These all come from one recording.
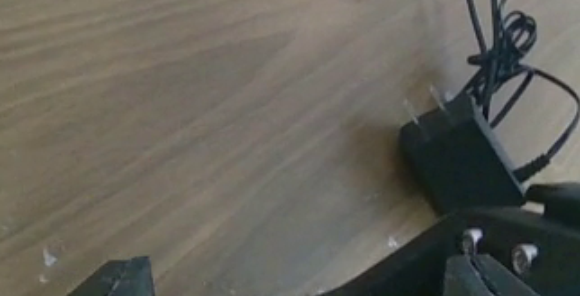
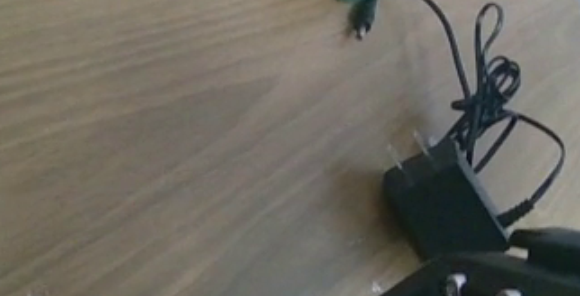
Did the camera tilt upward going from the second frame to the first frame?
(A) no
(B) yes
(A) no
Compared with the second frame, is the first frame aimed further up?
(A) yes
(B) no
(B) no
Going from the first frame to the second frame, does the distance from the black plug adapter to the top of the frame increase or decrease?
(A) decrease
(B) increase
(B) increase
